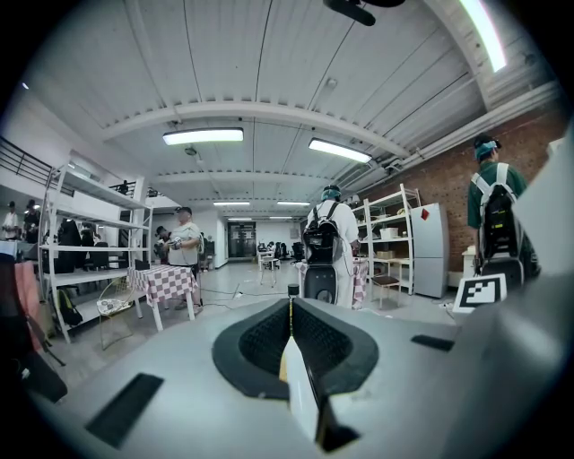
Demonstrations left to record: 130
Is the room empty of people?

No, several people are present in the room.

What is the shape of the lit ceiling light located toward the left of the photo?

A long, narrow rectangle

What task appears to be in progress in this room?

Unclear; people standing at workstations

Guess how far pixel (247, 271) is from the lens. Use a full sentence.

Pixel (247, 271) appears at a camera distance of 4.76 m.

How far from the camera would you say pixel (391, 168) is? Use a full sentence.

Relative to the camera, pixel (391, 168) sits at a depth of 2.57 m.

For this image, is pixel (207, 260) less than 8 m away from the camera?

Yes

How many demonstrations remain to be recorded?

There are 130 demonstrations left to record.

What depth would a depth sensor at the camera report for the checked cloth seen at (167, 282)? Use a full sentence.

From where the picture was taken, the checked cloth seen at (167, 282) is about 1.22 m away.

